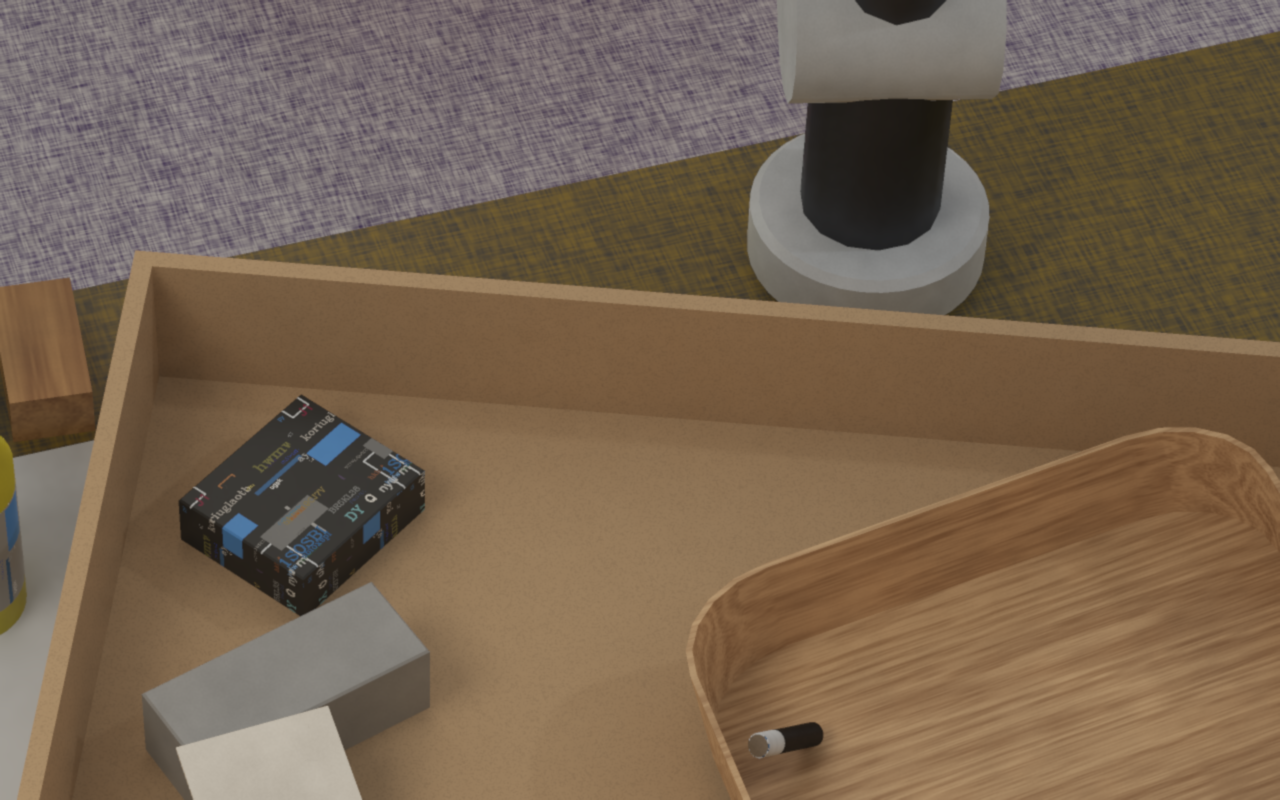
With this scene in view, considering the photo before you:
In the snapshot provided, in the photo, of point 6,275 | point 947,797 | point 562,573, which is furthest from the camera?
point 6,275

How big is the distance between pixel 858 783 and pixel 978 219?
0.333 meters

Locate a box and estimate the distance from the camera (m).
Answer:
(302, 505), 2.001 m

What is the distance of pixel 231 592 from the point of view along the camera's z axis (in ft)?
6.569

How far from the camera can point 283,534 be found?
198.9cm

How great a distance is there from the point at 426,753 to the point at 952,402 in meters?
0.297

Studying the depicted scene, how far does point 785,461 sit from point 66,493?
1.056ft

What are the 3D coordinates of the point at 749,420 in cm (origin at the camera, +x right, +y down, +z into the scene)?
(5.0, 0.9, 207.8)

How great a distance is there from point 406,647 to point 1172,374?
14.48 inches

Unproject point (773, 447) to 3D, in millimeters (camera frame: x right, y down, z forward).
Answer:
(60, 21, 2070)

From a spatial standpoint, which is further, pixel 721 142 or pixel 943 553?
pixel 721 142

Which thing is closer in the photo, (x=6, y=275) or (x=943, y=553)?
(x=943, y=553)

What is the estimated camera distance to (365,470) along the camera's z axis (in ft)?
6.614

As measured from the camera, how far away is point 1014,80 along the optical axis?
10.566 feet

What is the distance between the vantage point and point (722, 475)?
2058 millimetres

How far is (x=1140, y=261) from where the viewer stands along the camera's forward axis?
2.162 metres

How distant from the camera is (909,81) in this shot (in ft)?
6.635

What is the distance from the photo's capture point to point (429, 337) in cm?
205.4
